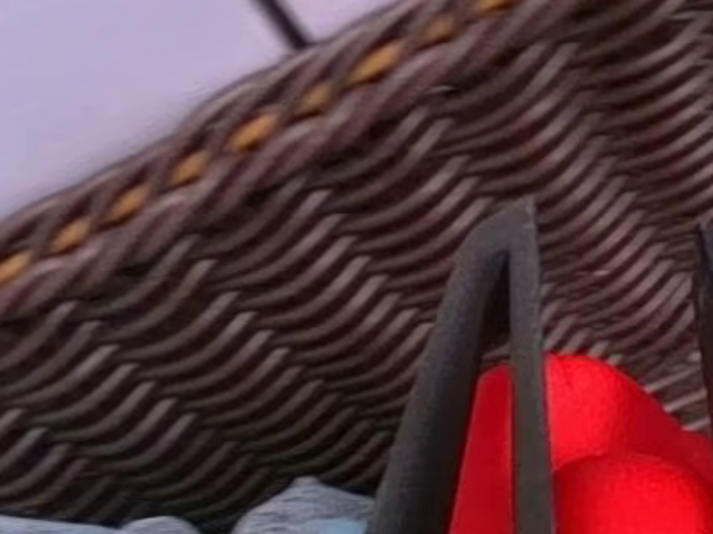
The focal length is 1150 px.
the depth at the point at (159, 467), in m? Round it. It's about 0.21 m away.
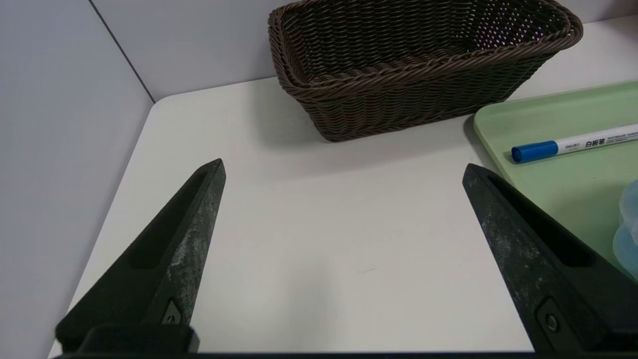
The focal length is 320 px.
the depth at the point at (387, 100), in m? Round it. It's about 0.33 m away.
